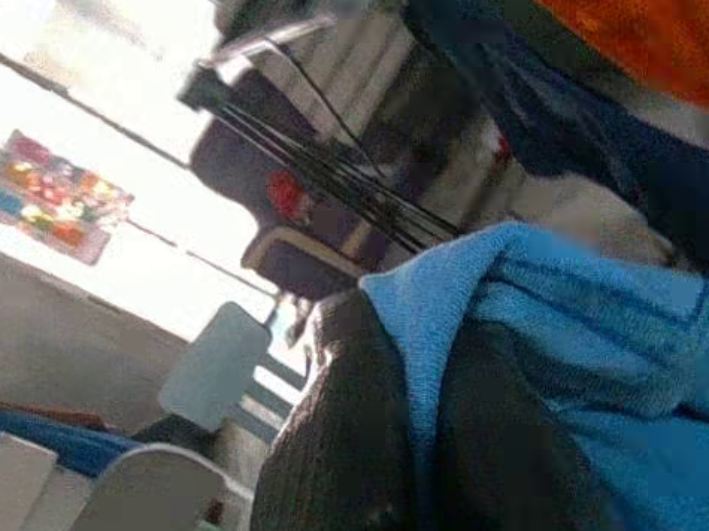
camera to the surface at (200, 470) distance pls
90.5 centimetres
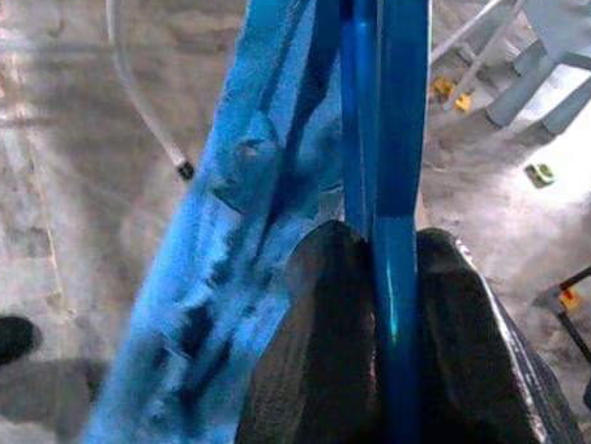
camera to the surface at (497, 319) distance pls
6.4 centimetres
